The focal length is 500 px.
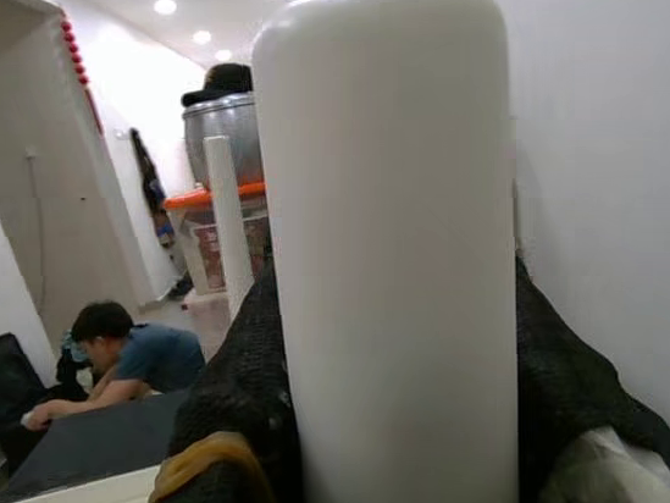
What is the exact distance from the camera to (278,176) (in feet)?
0.213

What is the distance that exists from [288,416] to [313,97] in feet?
0.134

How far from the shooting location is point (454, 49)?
0.065 m

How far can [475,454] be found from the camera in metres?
0.058

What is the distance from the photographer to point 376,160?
6.3cm

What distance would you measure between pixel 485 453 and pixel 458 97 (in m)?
0.045

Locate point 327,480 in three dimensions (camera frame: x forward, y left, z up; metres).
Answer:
(0.060, 0.001, -0.028)

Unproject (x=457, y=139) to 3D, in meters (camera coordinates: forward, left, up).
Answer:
(0.065, -0.016, 0.015)

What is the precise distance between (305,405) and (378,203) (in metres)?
0.026

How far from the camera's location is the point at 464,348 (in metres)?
0.056

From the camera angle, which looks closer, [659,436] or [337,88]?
[337,88]

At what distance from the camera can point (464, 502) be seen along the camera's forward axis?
58 millimetres

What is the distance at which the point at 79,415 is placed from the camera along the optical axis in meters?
0.795

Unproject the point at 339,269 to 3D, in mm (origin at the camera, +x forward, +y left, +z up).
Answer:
(57, -1, -2)

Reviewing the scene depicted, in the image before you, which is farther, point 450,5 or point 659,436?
point 659,436

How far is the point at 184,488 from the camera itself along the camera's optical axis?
5.8 centimetres

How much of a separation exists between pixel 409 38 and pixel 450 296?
3.3 cm

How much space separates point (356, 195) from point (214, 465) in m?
0.035

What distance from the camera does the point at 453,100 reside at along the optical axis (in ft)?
0.214

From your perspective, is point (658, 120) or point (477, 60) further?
point (658, 120)
